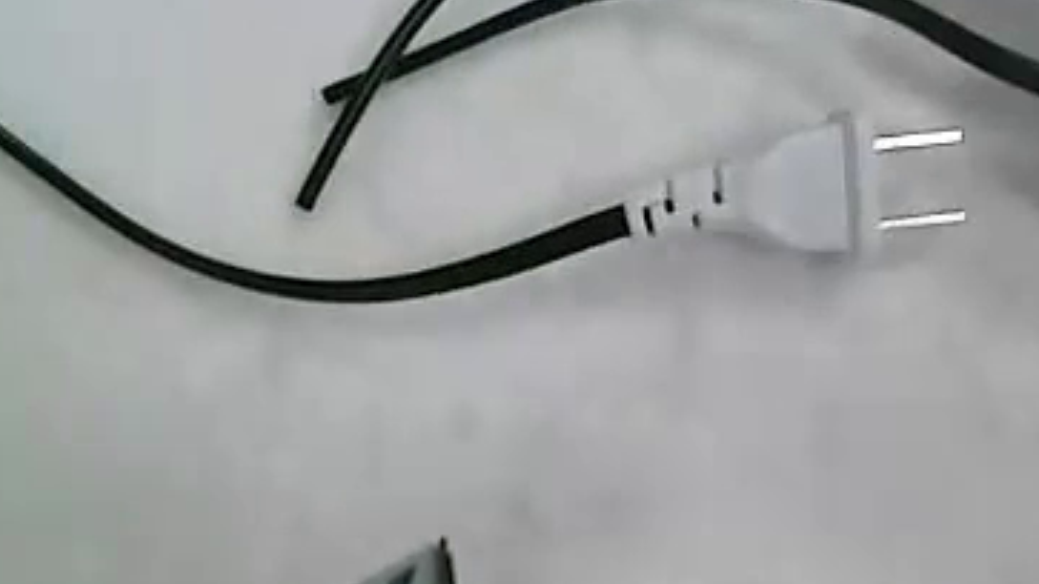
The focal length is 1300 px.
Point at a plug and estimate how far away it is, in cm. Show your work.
Pixel: (805, 193)
Endpoints: (795, 135), (795, 250)
Span in the image = 250 - 135 = 115 px
Real span ~ 1.6 cm
Distance from the camera = focal length * real span / span in the image = 1300 * 1.6 / 115 = 18.1 cm
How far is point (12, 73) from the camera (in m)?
0.212
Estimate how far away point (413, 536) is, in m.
0.187
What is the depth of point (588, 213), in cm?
19.6
